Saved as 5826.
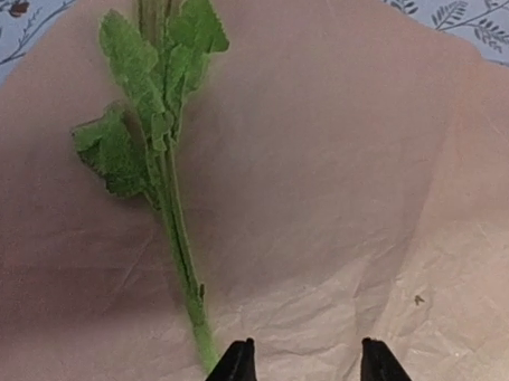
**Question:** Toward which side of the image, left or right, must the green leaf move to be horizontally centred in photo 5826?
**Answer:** right

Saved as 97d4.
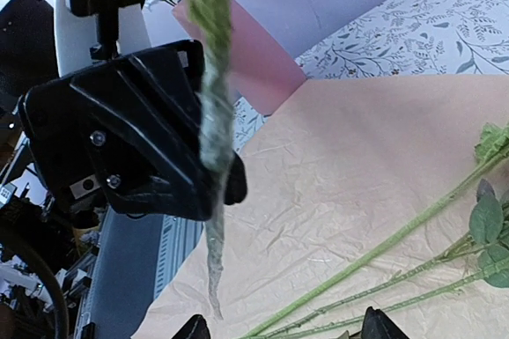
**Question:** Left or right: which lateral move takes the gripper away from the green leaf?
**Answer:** left

